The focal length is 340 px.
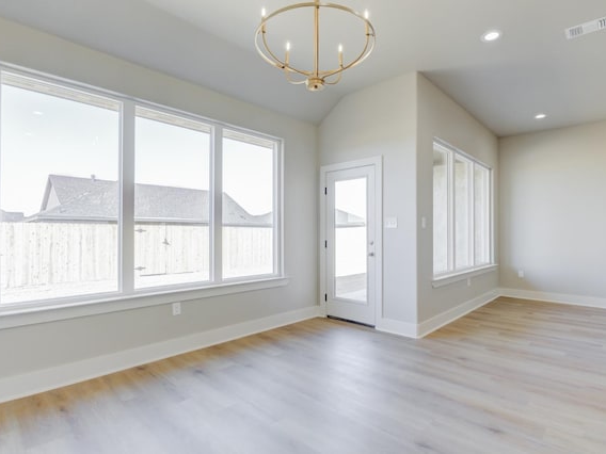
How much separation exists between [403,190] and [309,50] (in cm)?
187

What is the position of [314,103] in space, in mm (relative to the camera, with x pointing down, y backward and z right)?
(-1681, -4595, 156)

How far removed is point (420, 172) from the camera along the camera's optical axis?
397 centimetres

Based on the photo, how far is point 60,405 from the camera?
247 centimetres

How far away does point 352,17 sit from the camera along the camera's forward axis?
2.92m

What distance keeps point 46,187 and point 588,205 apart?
7.41 metres

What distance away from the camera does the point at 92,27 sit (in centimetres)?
282

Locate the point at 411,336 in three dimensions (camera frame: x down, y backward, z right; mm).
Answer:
(1267, -3869, 1257)

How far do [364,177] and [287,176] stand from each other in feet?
3.41

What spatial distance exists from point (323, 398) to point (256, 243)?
7.45 feet

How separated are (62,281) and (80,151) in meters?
1.13

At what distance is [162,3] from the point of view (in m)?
2.80

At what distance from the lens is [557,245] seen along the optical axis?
19.1ft

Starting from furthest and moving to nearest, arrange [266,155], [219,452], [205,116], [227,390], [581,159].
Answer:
[581,159] → [266,155] → [205,116] → [227,390] → [219,452]

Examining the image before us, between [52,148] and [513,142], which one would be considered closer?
[52,148]

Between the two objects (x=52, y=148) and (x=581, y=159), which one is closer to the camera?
(x=52, y=148)

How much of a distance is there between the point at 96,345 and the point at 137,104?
7.37 feet

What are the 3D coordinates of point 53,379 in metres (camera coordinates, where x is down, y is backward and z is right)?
(1.22, -2.73, -1.98)

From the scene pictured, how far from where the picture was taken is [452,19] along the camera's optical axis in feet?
9.64

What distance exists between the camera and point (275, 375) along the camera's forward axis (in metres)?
2.90

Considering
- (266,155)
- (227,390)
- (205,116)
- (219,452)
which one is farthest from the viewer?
(266,155)

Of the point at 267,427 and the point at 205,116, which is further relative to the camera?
the point at 205,116

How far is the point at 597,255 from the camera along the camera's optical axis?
5415 millimetres
